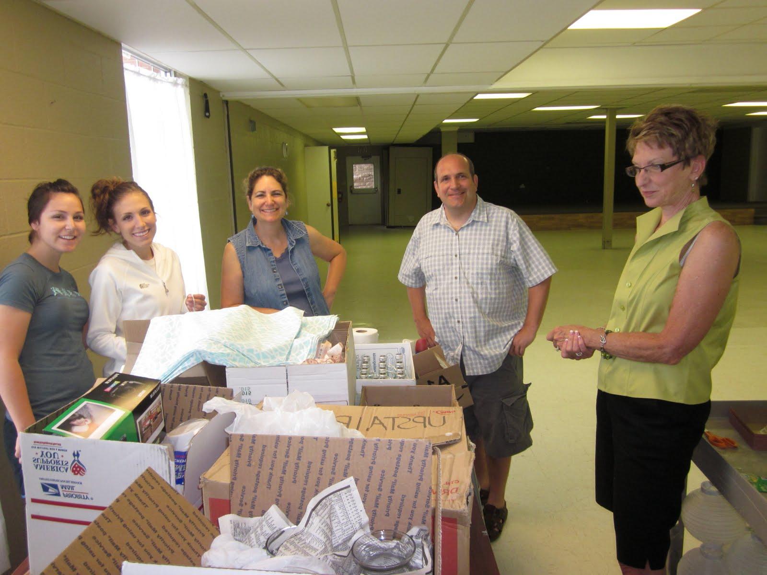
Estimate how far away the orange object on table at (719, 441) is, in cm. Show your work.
Edges: (704, 435), (737, 447)
Actual span ≈ 9.6 cm
Span in the image = √((737 − 704)² + (447 − 435)²) = 35 px
Focal length ≈ 540 px
Depth = focal length × actual span ÷ span in the image = 540 × 9.6 ÷ 35 = 148.1 cm
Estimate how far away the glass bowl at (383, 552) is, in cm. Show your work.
Edges: (350, 552), (415, 552)
Actual span ≈ 10.0 cm
Span in the image = 415 − 350 = 65 px
Depth = focal length × actual span ÷ span in the image = 540 × 10.0 ÷ 65 = 83.1 cm
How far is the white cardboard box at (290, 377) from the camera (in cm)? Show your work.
Edges: (225, 370), (355, 370)
Actual span ≈ 33.4 cm
Span in the image = 355 − 225 = 130 px
Depth = focal length × actual span ÷ span in the image = 540 × 33.4 ÷ 130 = 138.7 cm
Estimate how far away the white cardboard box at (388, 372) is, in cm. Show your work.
Edges: (358, 344), (358, 404)
Actual span ≈ 20.1 cm
Span in the image = 404 − 344 = 60 px
Depth = focal length × actual span ÷ span in the image = 540 × 20.1 ÷ 60 = 180.9 cm
